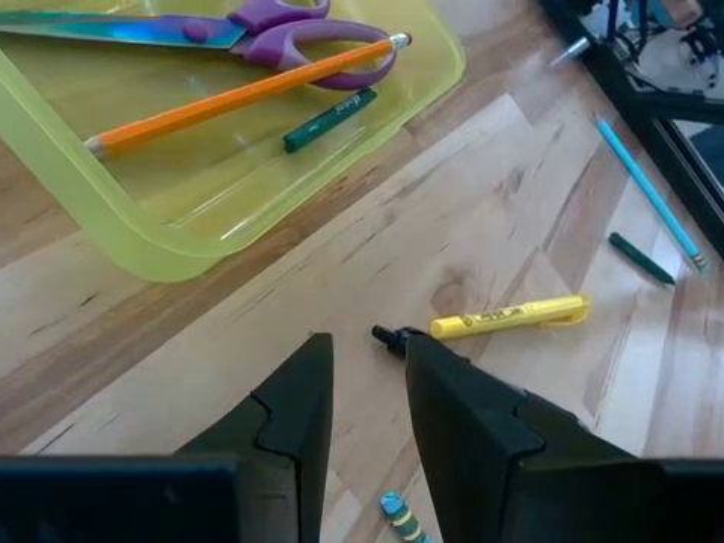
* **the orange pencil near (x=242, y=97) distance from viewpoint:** 18.6 centimetres
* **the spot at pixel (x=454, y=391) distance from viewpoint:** 7.8 centimetres
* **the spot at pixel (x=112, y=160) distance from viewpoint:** 16.1 centimetres
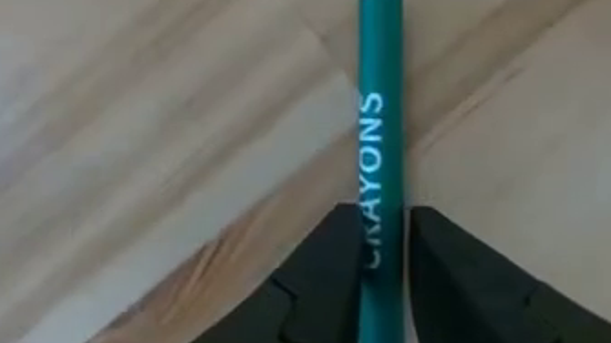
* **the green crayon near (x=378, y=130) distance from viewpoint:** 10.4 centimetres
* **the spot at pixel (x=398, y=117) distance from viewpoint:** 10.5 centimetres
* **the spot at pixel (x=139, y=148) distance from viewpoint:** 10.7 centimetres
